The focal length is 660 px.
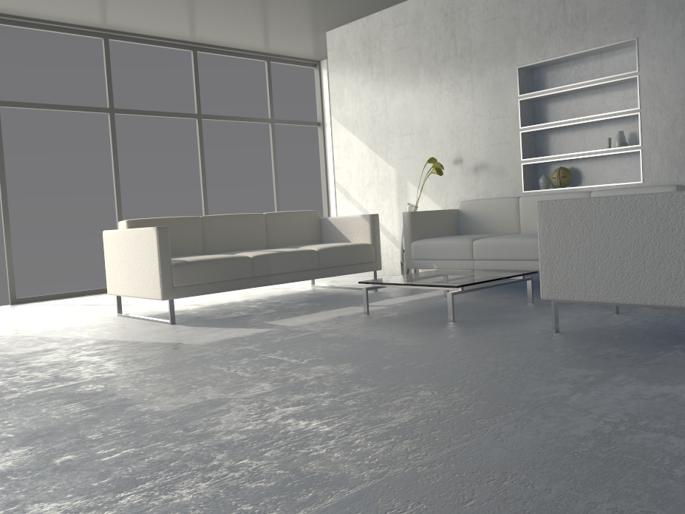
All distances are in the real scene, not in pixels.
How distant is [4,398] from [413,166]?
4350 mm

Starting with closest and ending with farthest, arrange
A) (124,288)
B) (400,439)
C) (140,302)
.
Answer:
(400,439)
(124,288)
(140,302)

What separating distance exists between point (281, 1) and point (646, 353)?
4.47 metres

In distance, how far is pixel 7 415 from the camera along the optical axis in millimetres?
2119

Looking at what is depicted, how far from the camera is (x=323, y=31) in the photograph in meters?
6.71

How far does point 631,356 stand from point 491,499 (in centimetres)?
136

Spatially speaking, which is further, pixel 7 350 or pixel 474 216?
pixel 474 216

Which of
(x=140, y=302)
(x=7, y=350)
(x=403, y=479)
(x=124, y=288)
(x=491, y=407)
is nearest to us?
(x=403, y=479)

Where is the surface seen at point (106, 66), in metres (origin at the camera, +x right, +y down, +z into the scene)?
(-2.26, -1.82, 6.22)

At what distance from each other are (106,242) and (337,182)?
9.69ft

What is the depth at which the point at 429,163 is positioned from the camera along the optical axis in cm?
561

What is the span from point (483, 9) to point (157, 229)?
10.7ft

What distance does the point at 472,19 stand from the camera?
17.8 ft

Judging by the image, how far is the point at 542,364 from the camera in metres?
2.38

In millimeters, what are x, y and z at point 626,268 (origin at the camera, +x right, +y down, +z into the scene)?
(1131, 44, 2628)

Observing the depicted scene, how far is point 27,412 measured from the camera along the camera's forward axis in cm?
214

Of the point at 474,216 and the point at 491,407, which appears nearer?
the point at 491,407

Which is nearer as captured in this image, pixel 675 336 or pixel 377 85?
pixel 675 336

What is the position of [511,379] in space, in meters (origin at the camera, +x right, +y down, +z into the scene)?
(0.56, 0.41, 2.20)

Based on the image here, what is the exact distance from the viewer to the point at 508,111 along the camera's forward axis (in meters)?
5.26

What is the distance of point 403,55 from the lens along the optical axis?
6015 mm

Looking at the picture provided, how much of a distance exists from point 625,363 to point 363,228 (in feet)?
9.73

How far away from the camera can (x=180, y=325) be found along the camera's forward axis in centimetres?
388
